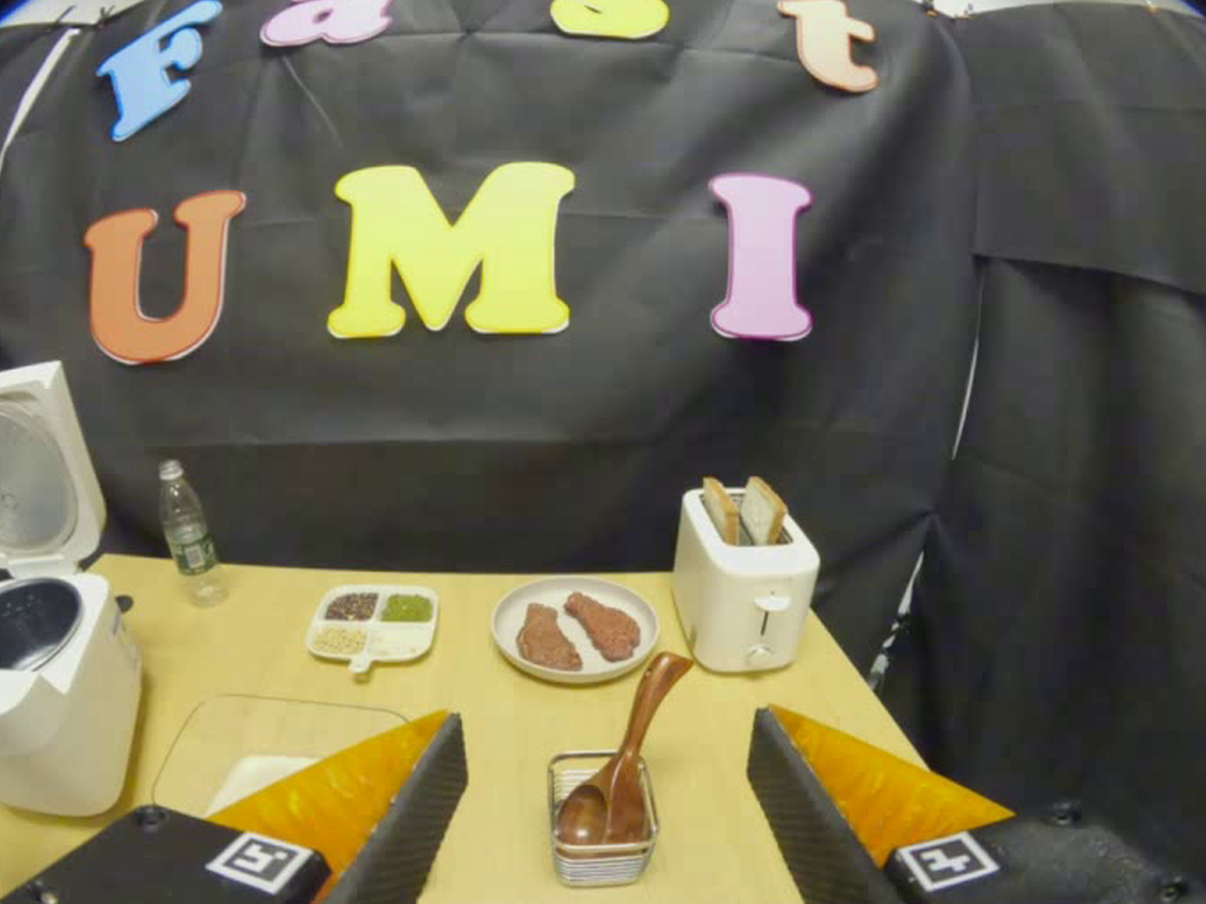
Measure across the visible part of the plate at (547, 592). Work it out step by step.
Physical size ~ 20.3 cm
Edge pixels: (492, 630), (658, 630)
Size in pixels = 658 - 492 = 166 px
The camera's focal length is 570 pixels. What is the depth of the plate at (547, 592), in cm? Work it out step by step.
Depth = focal length * physical size / size in pixels = 570 * 20.3 / 166 = 69.7 cm
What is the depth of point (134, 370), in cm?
64.7
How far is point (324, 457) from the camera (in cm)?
79.1
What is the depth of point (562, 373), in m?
0.832
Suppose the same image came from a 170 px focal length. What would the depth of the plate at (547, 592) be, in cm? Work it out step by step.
Depth = focal length * physical size / size in pixels = 170 * 20.3 / 166 = 20.8 cm
